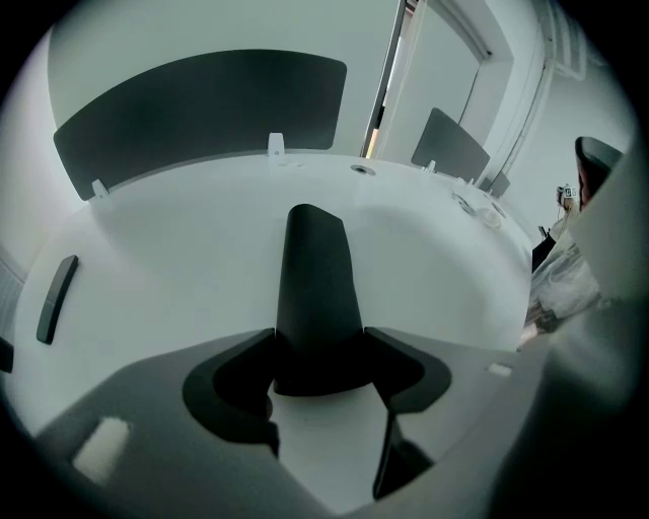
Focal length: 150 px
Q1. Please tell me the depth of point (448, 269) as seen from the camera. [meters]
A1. Its depth is about 0.193 m.

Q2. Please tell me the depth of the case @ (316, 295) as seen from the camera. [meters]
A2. Its depth is about 0.114 m.

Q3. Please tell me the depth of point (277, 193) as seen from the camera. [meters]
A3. Its depth is about 0.235 m.

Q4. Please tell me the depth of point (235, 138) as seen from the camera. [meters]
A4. Its depth is about 0.277 m.

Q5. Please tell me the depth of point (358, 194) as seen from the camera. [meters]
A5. Its depth is about 0.272 m.

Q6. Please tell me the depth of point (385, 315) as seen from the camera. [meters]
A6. Its depth is about 0.139 m.

